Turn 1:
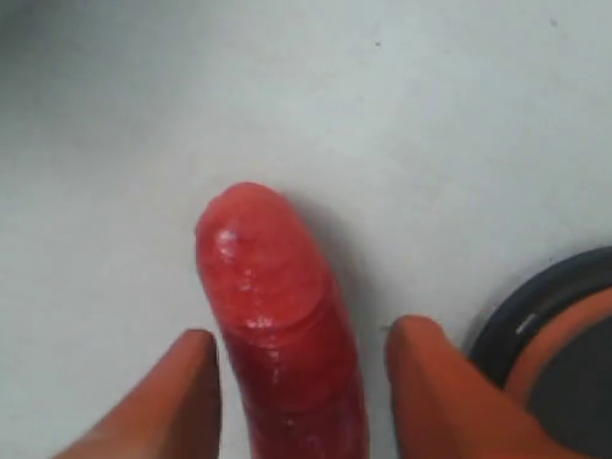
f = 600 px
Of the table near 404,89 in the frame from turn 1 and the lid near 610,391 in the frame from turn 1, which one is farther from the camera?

the lid

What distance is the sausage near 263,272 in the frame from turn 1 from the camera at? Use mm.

Around 119 mm.

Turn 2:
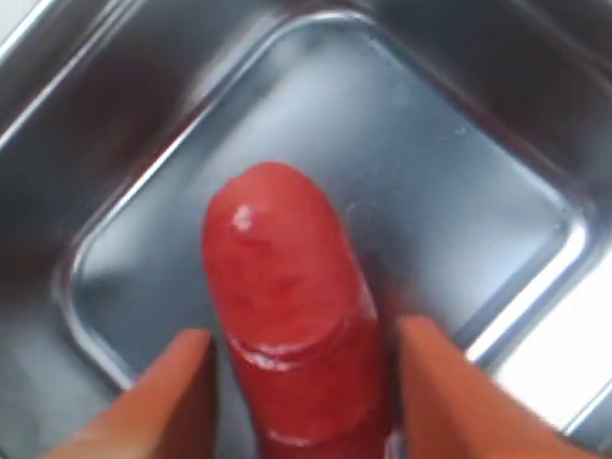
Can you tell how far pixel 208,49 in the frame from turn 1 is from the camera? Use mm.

It's about 136 mm away.

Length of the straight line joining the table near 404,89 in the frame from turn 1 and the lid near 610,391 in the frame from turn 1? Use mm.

It comes to 102 mm.

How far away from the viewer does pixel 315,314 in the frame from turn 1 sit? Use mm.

Depth: 121 mm.

